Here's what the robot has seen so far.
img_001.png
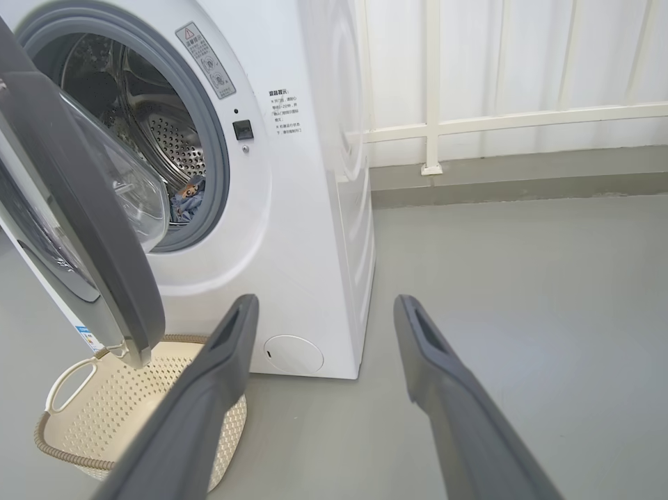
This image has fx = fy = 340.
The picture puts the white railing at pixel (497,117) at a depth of 110 cm.
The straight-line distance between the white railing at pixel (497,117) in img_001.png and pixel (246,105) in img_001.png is 98 cm.
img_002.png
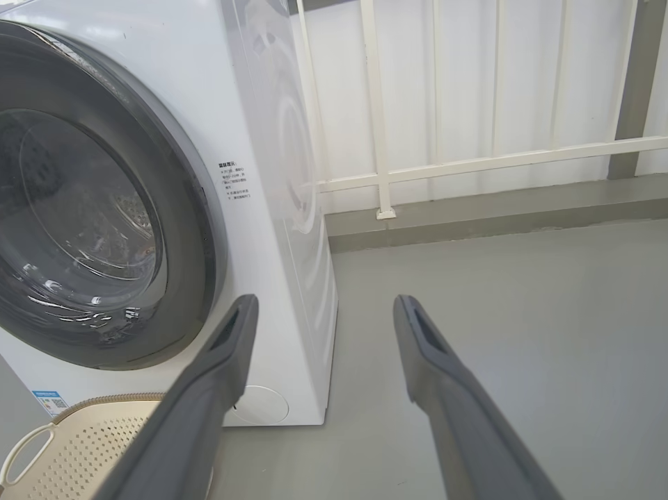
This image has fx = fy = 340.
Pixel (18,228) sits 48 cm from the camera.
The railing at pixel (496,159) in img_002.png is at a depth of 121 cm.
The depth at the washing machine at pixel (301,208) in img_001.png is 42 cm.
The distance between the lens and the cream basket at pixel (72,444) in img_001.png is 49 cm.
